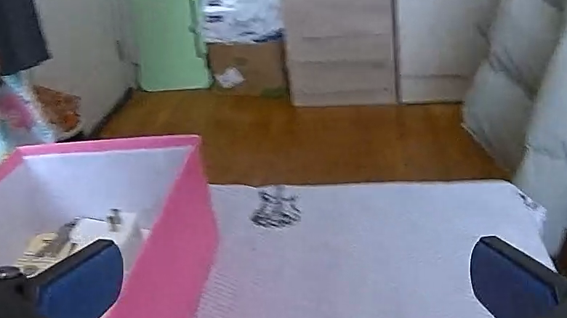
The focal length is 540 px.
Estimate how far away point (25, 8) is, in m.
1.051
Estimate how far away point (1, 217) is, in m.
0.466
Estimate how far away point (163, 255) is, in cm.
35.9
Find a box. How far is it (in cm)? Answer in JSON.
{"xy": [243, 69], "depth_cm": 244.3}
